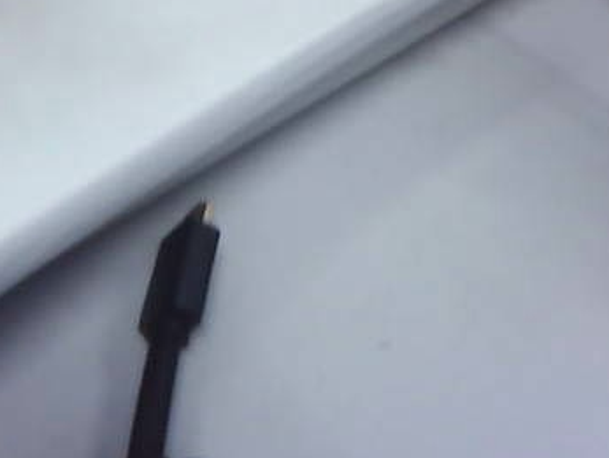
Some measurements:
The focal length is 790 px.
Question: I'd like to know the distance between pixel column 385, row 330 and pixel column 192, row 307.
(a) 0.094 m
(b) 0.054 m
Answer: (b)

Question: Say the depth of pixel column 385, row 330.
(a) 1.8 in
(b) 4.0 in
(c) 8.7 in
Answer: (c)

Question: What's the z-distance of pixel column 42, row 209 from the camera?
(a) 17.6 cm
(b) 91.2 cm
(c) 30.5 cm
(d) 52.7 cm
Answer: (a)

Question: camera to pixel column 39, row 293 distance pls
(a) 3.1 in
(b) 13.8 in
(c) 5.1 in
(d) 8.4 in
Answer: (d)

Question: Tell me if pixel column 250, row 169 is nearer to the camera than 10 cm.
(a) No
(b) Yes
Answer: (a)

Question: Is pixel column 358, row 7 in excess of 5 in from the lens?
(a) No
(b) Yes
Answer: (b)

